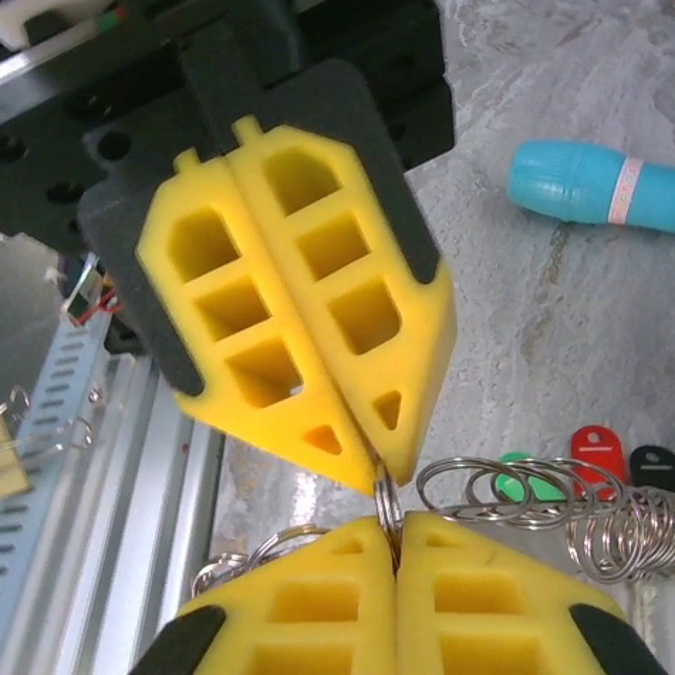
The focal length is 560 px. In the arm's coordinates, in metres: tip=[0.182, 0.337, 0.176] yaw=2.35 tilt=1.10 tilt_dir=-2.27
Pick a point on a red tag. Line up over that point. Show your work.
Red tag: pixel (597, 452)
Where the gripper would land: (471, 664)
Gap right in the picture ≈ 0.064 m
Gap up in the picture ≈ 0.077 m
Picture right, in the arm's axes = (cos(yaw), sin(yaw)) = (cos(2.35), sin(2.35)) = (-0.703, 0.711)
Picture up, in the arm's axes = (-sin(yaw), cos(yaw)) = (-0.711, -0.703)
Move = gap right * picture right + gap up * picture up = 0.064 * (-0.703, 0.711) + 0.077 * (-0.711, -0.703) = (-0.100, -0.009) m
Target = tip + move = (0.182, 0.337) + (-0.100, -0.009) = (0.082, 0.328) m
Distance to move = sqrt((-0.100)^2 + (-0.009)^2) = 0.100 m
Lined up before moving (within 0.02 m)? 0.100 >= 0.02, so no
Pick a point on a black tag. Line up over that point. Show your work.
Black tag: pixel (658, 468)
Where the gripper would land: (471, 664)
Gap right in the picture ≈ 0.087 m
Gap up in the picture ≈ 0.068 m
Picture right, in the arm's axes = (cos(yaw), sin(yaw)) = (cos(2.35), sin(2.35)) = (-0.703, 0.711)
Picture up, in the arm's axes = (-sin(yaw), cos(yaw)) = (-0.711, -0.703)
Move = gap right * picture right + gap up * picture up = 0.087 * (-0.703, 0.711) + 0.068 * (-0.711, -0.703) = (-0.110, 0.014) m
Target = tip + move = (0.182, 0.337) + (-0.110, 0.014) = (0.072, 0.351) m
Distance to move = sqrt((-0.110)^2 + 0.014^2) = 0.111 m
Lined up before moving (within 0.02 m)? 0.111 >= 0.02, so no
